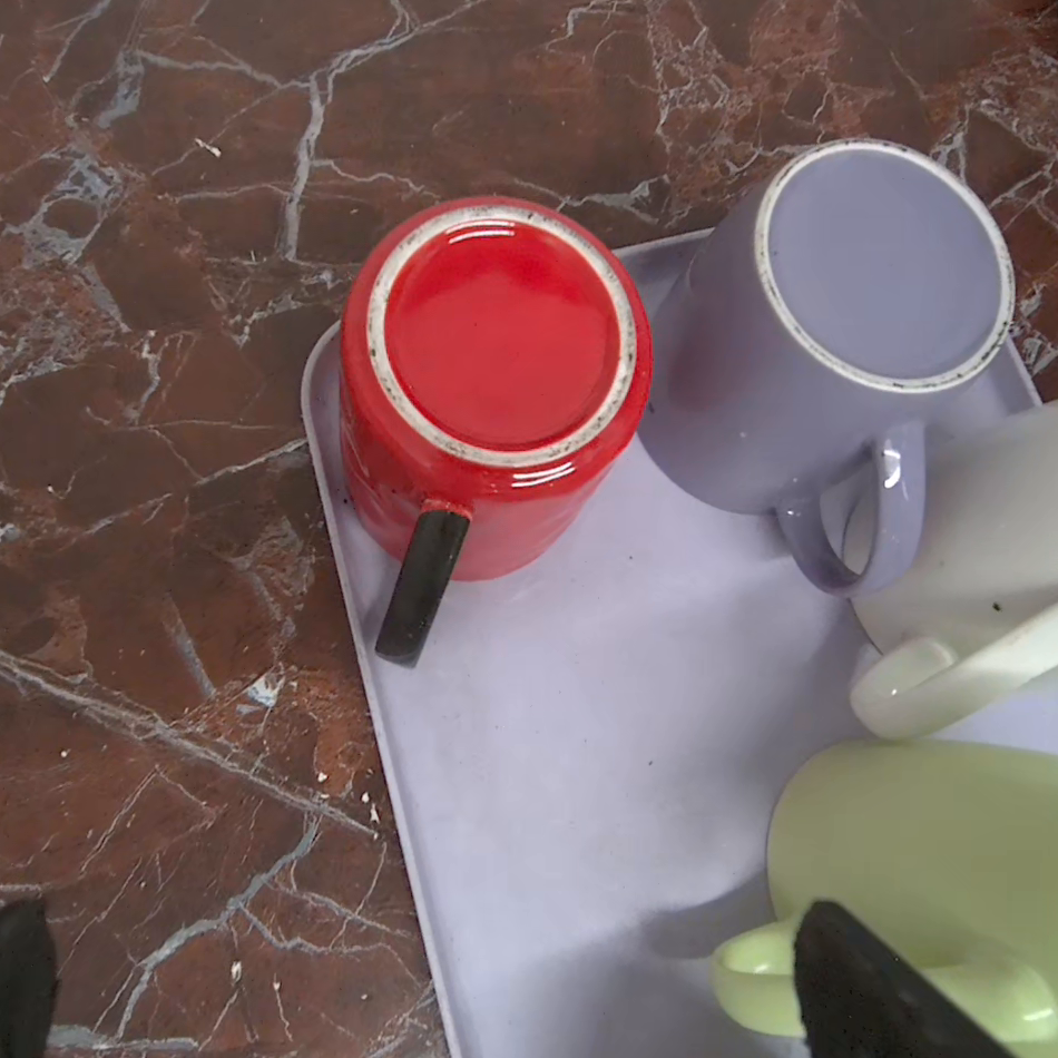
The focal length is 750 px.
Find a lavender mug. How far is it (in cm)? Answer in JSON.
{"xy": [841, 305], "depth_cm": 20.2}
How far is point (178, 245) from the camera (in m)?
0.290
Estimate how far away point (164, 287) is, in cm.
28.6
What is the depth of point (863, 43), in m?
0.339
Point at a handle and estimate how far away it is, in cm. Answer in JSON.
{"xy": [922, 685], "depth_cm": 21.9}
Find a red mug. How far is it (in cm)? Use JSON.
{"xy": [491, 333], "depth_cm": 19.3}
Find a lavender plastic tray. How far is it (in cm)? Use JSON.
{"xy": [618, 699], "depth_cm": 25.7}
